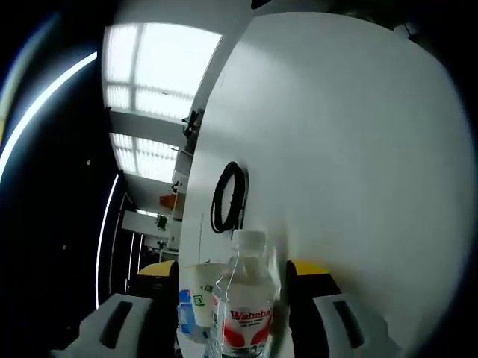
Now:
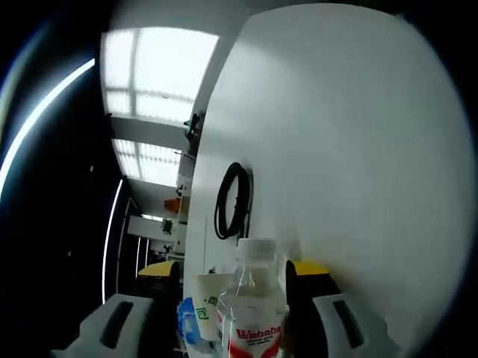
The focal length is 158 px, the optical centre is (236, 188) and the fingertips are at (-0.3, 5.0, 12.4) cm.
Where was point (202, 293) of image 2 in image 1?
[199, 281]
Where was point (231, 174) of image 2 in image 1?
[227, 172]
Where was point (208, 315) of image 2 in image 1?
[204, 302]
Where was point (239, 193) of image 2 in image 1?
[235, 190]
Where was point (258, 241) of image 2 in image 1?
[251, 232]
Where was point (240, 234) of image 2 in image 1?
[234, 228]
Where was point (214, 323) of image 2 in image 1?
[210, 308]
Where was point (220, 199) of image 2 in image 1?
[216, 196]
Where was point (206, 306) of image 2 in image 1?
[202, 293]
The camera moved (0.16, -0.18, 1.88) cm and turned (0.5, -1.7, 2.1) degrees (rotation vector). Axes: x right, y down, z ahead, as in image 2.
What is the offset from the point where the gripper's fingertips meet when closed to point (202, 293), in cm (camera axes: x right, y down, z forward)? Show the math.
In image 1: (199, 281)
Lens distortion: too large to triangulate
Depth by eye ≈ 15.1 cm
Right of the camera ≈ -3.9 cm
Down from the camera ≈ 12.2 cm
From the fingertips = (right, down, depth) - fingertips = (-3.9, 12.2, 15.1) - (-0.3, 5.0, 12.4) = (-3.6, 7.2, 2.7) cm
Between the fingers? no
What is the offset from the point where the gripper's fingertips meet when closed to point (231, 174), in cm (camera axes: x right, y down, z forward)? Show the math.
In image 1: (227, 172)
Lens distortion: small
Without the rotation = (227, 172) rotated by (-0.5, 1.7, -2.1) degrees = (231, 174)
Shift in x = 231 - 231 = 0 px, too small to triangulate
Depth by eye ≈ 30.5 cm
Right of the camera ≈ -1.1 cm
Down from the camera ≈ -2.8 cm
From the fingertips = (right, down, depth) - fingertips = (-1.1, -2.8, 30.5) - (-0.3, 5.0, 12.4) = (-0.8, -7.8, 18.1) cm
Between the fingers? no
